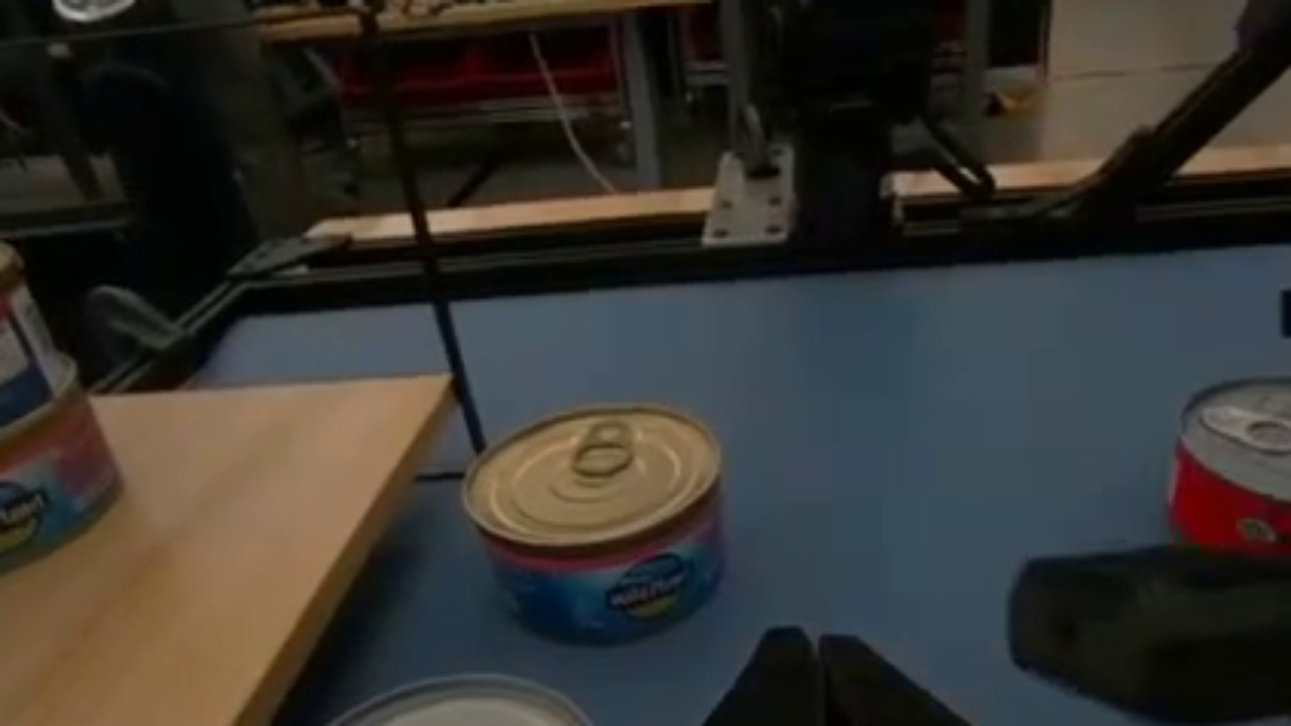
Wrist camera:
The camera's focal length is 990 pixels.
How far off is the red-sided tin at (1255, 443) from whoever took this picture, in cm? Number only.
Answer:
32.4
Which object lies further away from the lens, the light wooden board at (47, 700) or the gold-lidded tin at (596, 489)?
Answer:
gold-lidded tin
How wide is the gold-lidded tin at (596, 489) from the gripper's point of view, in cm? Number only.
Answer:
7.7
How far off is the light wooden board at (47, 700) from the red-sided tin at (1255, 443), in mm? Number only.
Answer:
366
